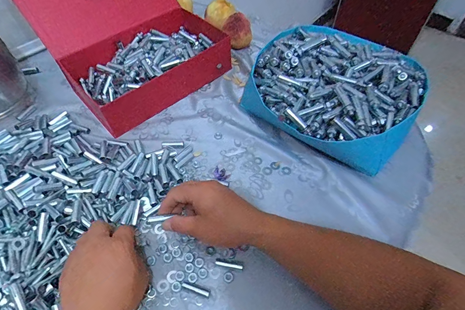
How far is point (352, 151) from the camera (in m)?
0.446
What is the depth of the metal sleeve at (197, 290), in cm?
36.3
